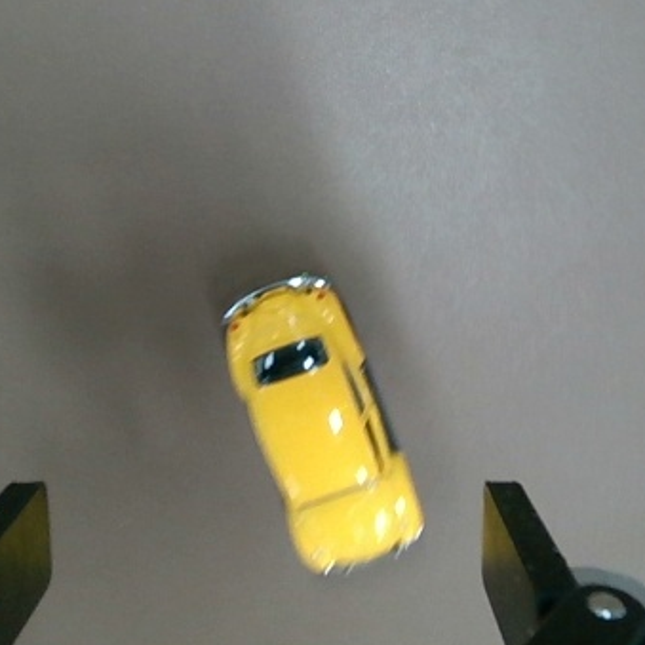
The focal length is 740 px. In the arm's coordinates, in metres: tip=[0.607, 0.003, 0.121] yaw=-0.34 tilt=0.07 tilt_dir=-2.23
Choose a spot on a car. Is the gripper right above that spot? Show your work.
Car: pixel (320, 423)
Where the gripper would land: (288, 367)
Gap right in the picture ≈ 0.010 m
Gap up in the picture ≈ -0.020 m
Picture right, in the arm's axes = (cos(yaw), sin(yaw)) = (cos(-0.34), sin(-0.34)) = (0.943, -0.333)
Picture up, in the arm's axes = (-sin(yaw), cos(yaw)) = (0.333, 0.943)
Move = gap right · picture right + gap up · picture up = 0.010 · (0.943, -0.333) + (-0.020) · (0.333, 0.943) = (0.003, -0.022) m
New position = tip + move = (0.607, 0.003) + (0.003, -0.022) = (0.610, -0.019) m
Distance to move = √(0.003² + (-0.022)²) = 0.022 m
Lined up (within 0.02 m)? 0.022 ≥ 0.02, so no
